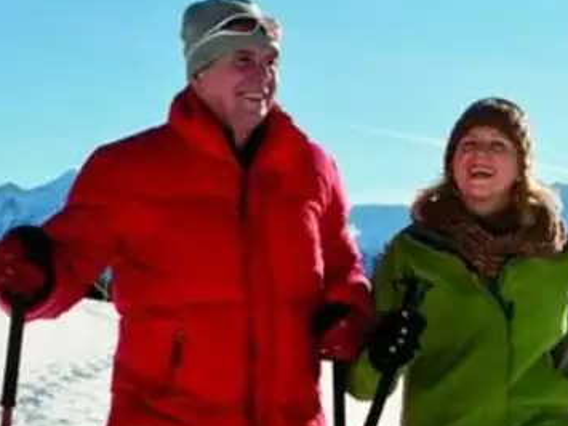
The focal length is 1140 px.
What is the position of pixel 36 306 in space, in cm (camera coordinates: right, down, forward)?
(-63, 24, 292)

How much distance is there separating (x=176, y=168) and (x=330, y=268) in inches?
23.9

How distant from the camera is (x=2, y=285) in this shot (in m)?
2.86

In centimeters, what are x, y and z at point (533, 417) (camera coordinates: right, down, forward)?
(71, 58, 321)

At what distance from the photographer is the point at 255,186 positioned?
3023 mm

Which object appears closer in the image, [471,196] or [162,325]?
[162,325]

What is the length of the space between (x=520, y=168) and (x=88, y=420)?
5160 millimetres

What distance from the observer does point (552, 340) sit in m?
3.27

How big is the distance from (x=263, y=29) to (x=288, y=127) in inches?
10.8

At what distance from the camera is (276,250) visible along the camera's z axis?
2990 mm

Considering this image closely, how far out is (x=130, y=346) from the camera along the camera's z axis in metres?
2.95

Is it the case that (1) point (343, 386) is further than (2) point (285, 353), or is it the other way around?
(1) point (343, 386)

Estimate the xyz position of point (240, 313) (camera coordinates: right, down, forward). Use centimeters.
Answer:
(-11, 25, 289)

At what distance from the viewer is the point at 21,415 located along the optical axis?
771cm

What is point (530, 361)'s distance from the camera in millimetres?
3227

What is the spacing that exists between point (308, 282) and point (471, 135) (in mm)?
732

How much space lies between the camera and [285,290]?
2.98 meters

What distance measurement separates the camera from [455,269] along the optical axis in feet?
10.8

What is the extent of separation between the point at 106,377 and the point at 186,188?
8.08 meters

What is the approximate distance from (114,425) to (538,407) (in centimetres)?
120
